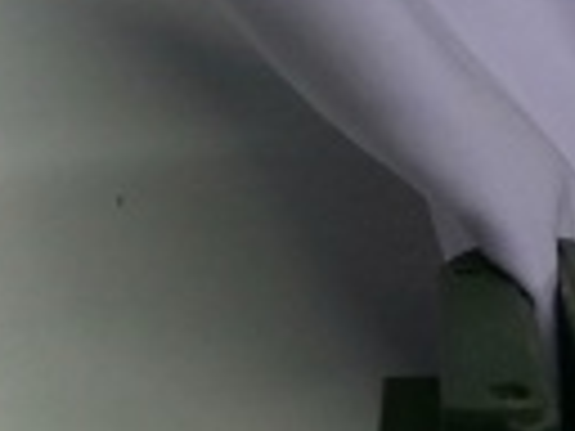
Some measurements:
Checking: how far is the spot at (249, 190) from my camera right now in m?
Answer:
~0.221 m
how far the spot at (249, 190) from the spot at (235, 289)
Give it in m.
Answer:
~0.024 m
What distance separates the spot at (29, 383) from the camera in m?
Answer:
~0.183 m
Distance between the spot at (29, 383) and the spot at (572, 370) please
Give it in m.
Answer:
~0.119 m
